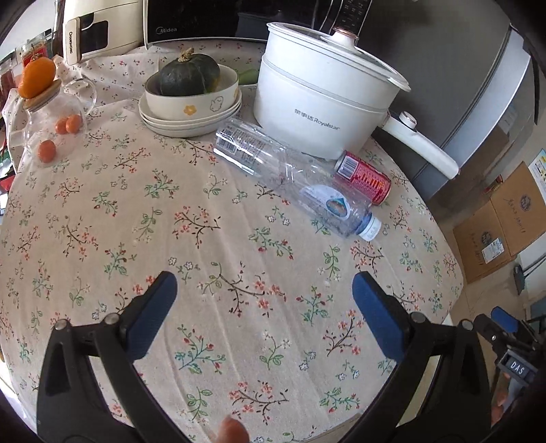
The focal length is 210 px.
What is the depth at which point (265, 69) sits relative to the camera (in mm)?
253

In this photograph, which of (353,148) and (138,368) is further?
(353,148)

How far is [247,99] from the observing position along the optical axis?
0.367m

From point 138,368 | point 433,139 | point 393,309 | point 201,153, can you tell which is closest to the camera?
point 393,309

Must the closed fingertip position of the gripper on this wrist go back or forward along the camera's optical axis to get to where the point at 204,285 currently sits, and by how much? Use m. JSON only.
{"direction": "forward", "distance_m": 0.062}

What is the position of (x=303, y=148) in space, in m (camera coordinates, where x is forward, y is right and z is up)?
(0.300, 0.058, 0.098)

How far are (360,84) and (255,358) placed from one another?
0.318 m

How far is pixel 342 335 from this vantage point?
186 mm

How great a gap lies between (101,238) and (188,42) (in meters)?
0.403

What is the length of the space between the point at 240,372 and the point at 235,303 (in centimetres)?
7.1

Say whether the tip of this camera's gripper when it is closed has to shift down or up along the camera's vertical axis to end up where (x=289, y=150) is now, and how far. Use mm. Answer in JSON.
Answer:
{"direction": "up", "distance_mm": 109}

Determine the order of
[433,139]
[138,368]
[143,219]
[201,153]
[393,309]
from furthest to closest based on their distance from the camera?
[433,139] > [201,153] > [143,219] > [138,368] > [393,309]

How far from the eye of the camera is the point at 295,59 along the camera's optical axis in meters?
0.204

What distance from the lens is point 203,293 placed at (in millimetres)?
188

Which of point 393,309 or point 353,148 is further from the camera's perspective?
point 353,148

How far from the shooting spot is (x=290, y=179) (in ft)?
0.742

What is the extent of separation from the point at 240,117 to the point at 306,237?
238 mm

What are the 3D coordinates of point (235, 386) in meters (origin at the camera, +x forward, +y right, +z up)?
(0.144, -0.026, -0.158)

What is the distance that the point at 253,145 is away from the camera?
229mm

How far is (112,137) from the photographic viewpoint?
10.68 inches

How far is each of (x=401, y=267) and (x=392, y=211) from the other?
9.9 centimetres

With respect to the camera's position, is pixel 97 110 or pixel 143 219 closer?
pixel 143 219

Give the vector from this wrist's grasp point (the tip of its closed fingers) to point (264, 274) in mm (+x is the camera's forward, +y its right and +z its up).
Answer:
(79, 1, -27)

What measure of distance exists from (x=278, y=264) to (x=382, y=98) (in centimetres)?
25.3

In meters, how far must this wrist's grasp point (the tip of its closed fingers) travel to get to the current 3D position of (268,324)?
0.089

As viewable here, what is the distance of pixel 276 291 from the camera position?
20.3cm

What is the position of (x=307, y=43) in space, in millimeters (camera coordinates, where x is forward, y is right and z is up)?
(177, 50, 196)
